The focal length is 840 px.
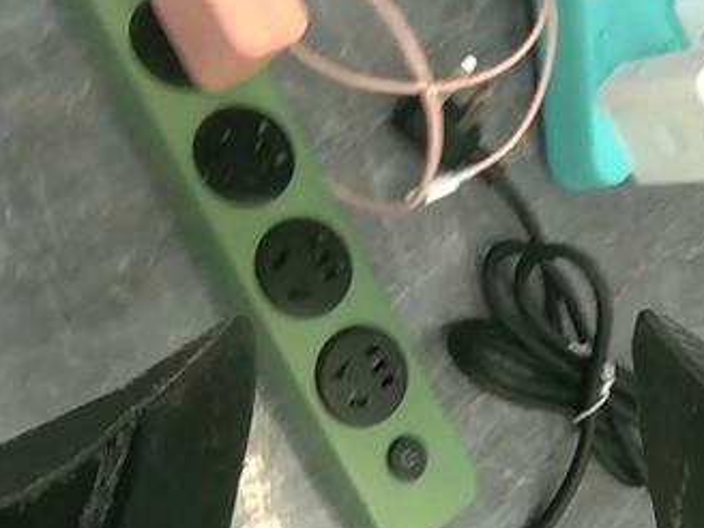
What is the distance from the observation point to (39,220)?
30.1cm

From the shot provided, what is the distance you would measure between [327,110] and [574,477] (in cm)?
19.0

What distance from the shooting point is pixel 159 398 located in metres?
0.108

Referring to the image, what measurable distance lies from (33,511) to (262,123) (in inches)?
9.45

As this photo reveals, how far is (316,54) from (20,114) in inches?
4.57

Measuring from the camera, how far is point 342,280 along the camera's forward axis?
0.310 metres

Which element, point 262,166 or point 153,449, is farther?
point 262,166

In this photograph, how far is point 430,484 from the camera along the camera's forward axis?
12.49 inches

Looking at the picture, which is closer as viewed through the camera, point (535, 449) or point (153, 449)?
point (153, 449)

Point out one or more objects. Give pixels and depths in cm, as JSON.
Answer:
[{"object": "pink plug", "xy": [228, 3], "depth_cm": 25.8}, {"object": "strip", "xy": [443, 428], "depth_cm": 32.2}]

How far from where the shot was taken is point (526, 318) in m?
0.356

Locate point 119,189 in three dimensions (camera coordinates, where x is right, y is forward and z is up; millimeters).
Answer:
(-83, 313, 27)

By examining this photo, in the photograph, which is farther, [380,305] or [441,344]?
[441,344]

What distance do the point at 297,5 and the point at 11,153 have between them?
0.112 m

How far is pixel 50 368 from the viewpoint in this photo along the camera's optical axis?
297 millimetres

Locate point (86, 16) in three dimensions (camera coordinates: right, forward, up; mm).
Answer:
(-90, 298, 85)

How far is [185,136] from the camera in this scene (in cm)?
29.6

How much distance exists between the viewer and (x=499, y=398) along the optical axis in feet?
1.144
